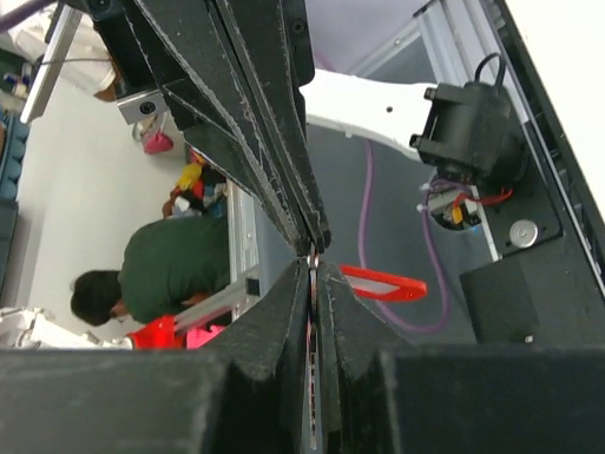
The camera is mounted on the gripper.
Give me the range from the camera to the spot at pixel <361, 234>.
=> about 66 cm
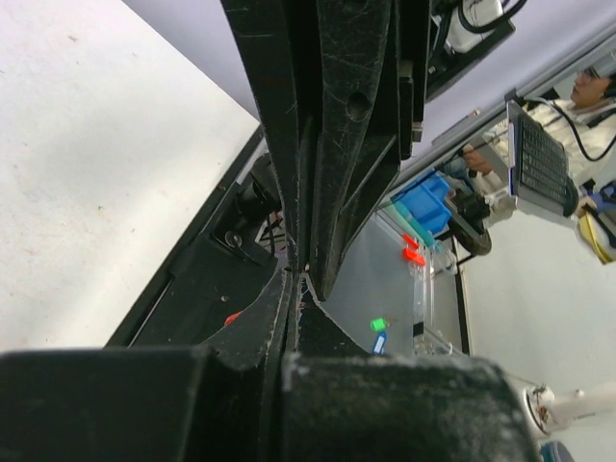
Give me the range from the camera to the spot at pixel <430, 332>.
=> about 85 cm
